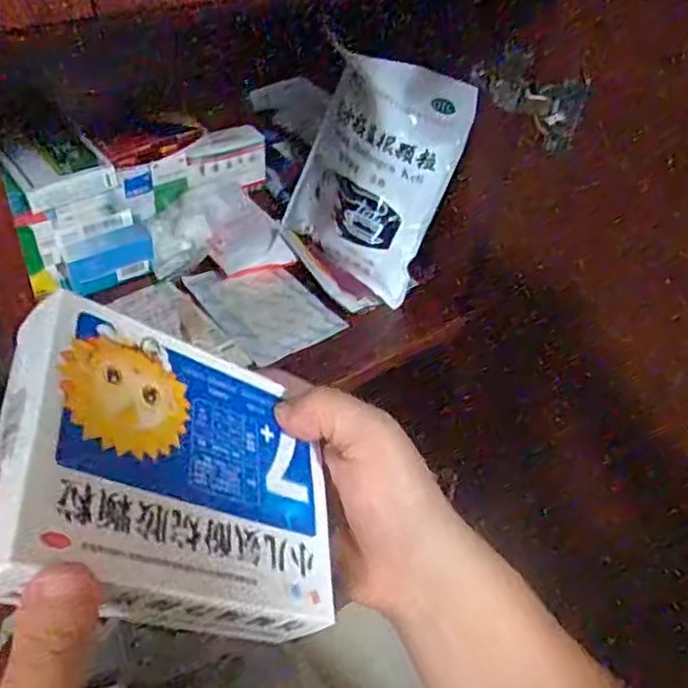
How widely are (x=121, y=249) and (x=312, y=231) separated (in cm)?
19.5

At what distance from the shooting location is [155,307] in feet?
2.087

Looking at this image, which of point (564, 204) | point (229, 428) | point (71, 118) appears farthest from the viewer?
point (71, 118)

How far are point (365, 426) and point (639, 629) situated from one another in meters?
0.565

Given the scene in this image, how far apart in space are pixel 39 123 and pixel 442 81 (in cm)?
35.2

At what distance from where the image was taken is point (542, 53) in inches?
20.50

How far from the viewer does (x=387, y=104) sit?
63.4 cm

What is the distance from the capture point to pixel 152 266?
2.212 feet

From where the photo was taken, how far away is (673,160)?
45.5 cm

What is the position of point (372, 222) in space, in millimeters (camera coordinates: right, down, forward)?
(27, -117, 668)

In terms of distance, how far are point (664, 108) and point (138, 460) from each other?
39.2 centimetres

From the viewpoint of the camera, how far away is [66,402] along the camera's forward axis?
0.730ft

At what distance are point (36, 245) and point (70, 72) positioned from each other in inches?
6.44

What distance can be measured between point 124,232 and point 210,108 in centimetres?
17.3

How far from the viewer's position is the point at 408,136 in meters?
0.631

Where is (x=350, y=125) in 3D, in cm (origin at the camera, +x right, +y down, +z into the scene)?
(0.6, -21.1, 67.2)

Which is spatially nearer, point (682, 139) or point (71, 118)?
point (682, 139)

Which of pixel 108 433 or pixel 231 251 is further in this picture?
pixel 231 251

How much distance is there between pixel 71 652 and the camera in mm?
186

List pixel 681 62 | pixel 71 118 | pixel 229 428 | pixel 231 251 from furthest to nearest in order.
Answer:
pixel 231 251
pixel 71 118
pixel 681 62
pixel 229 428

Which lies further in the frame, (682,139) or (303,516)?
(682,139)

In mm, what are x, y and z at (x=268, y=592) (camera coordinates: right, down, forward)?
(-27, 88, 248)

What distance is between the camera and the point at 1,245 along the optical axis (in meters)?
0.566
